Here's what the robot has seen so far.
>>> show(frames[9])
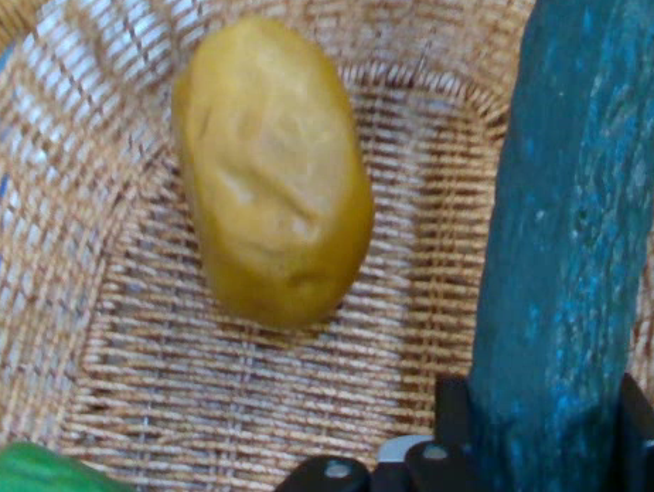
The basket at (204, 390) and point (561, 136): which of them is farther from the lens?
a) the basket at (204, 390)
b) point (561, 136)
a
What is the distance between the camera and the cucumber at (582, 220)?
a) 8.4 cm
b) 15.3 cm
b
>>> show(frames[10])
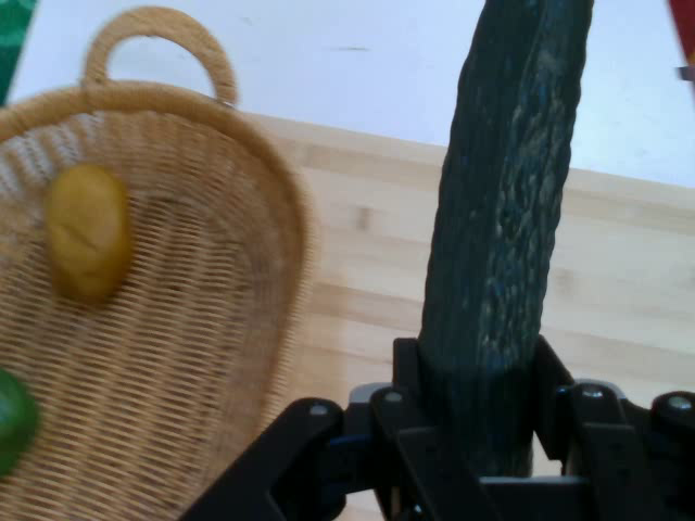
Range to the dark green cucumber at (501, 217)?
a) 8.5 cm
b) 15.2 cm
b
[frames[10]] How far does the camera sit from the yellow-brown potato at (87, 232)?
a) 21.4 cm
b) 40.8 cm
b
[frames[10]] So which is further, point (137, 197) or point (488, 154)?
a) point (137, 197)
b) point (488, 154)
a
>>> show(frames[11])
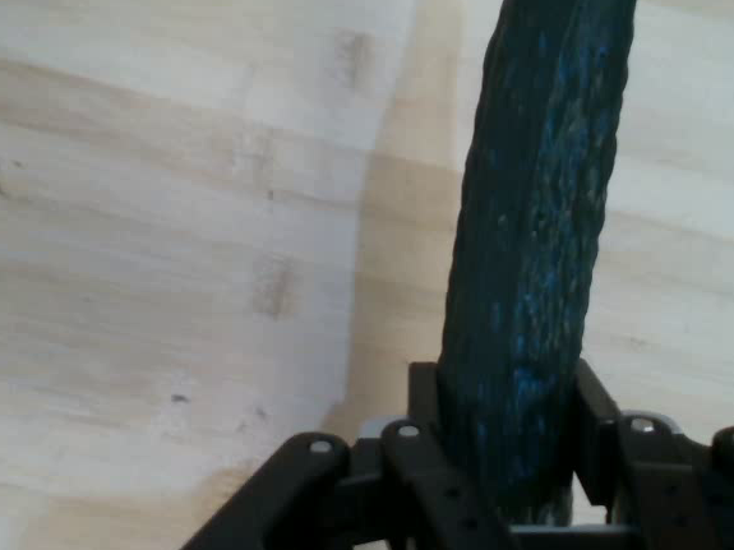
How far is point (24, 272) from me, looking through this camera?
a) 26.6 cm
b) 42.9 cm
a
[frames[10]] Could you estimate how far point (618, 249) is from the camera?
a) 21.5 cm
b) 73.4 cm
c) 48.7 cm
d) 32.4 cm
c
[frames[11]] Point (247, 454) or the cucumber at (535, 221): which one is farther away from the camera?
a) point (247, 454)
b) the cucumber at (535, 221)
a
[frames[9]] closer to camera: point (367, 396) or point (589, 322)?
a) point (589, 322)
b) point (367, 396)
a
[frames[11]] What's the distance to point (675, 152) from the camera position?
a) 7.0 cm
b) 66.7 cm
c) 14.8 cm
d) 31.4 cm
d
